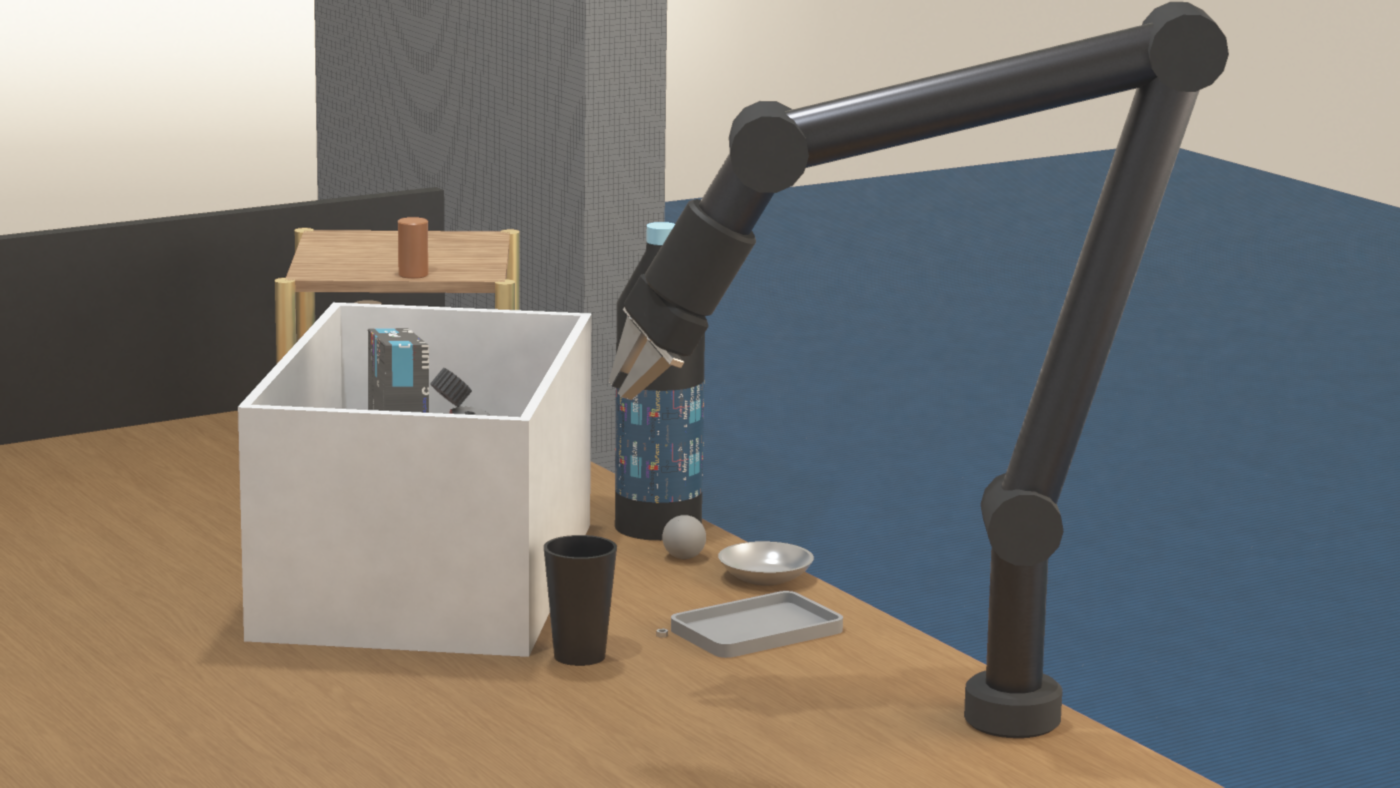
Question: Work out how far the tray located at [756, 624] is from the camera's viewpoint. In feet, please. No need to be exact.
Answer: 10 ft.

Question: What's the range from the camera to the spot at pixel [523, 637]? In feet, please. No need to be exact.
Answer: 9 ft.

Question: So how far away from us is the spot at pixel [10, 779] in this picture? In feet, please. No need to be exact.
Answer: 8 ft.

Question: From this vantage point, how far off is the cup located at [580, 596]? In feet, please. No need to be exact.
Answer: 9 ft.

